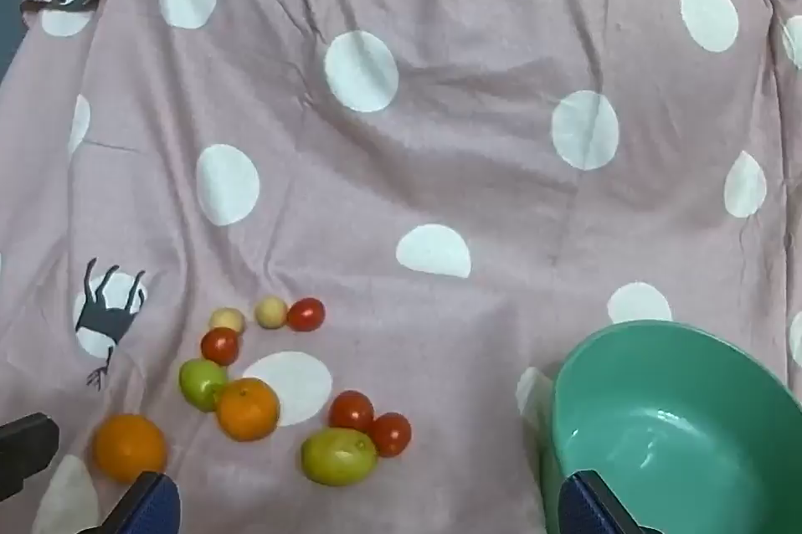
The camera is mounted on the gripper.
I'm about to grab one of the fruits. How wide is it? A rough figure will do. My estimate is 5 cm.
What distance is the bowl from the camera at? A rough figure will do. I'd estimate 32 cm.
